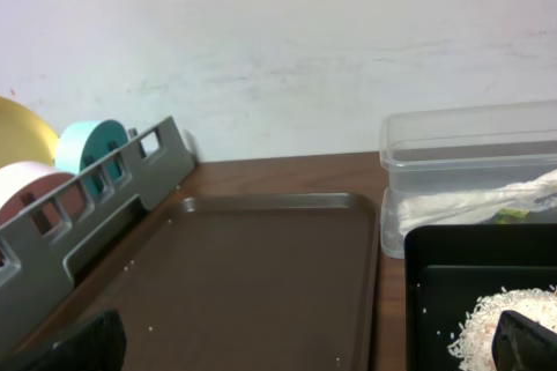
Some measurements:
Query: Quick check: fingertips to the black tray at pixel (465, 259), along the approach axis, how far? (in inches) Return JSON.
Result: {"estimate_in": 8.8}
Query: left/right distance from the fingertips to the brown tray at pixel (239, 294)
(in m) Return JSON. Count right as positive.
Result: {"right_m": -0.064}
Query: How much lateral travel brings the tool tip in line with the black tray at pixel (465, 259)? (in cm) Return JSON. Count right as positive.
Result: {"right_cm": 14.7}
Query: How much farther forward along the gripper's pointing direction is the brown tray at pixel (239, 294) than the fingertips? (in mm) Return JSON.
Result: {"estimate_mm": 224}
